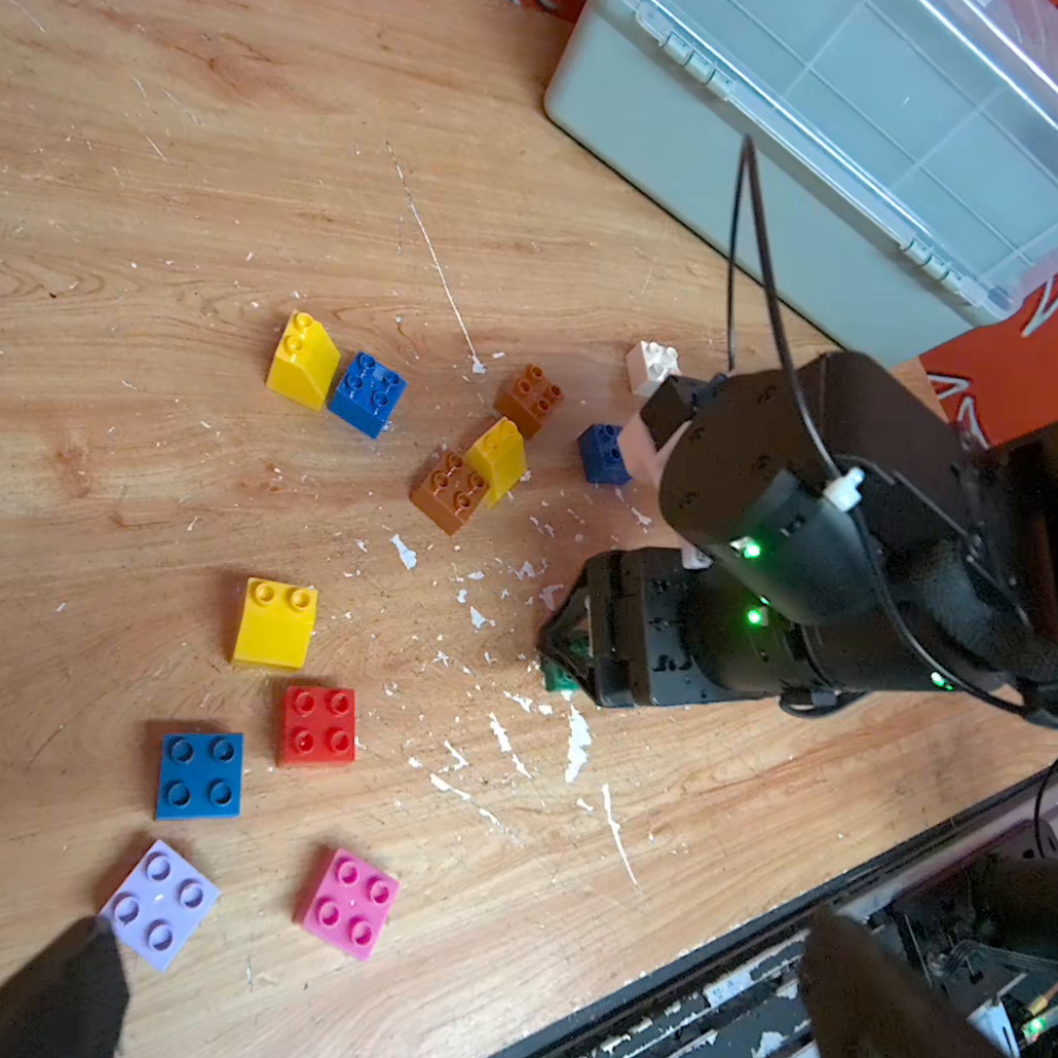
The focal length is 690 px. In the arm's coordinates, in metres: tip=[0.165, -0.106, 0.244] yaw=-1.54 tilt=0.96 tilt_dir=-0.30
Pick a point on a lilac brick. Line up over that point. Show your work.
Lilac brick: at (160, 903)
Where the gripper would land: (222, 905)
Gap right in the image: about -0.025 m
Gap up in the image: about 0.001 m
Image right, in the arm's axes = (cos(yaw), sin(yaw)) = (cos(-1.54), sin(-1.54)) = (0.031, -1.000)
Image up, in the arm's axes = (-sin(yaw), cos(yaw)) = (1.000, 0.031)
Move = gap right * image right + gap up * image up = -0.025 * (0.031, -1.000) + 0.001 * (1.000, 0.031) = (0.000, 0.025) m
New position = tip + move = (0.165, -0.106) + (0.000, 0.025) = (0.165, -0.081) m
Length of the move = sqrt(0.000^2 + 0.025^2) = 0.025 m
Already lined up (within 0.02 m)? 0.025 >= 0.02, so no
